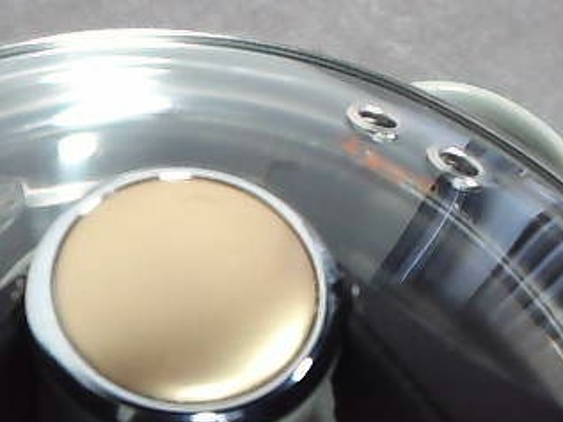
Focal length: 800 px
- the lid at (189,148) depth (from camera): 185 millimetres
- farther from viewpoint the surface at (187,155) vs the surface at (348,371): the surface at (187,155)
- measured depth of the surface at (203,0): 439 millimetres
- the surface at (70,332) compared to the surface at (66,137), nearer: the surface at (70,332)
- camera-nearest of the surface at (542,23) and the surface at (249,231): the surface at (249,231)
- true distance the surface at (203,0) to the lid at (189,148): 274 millimetres
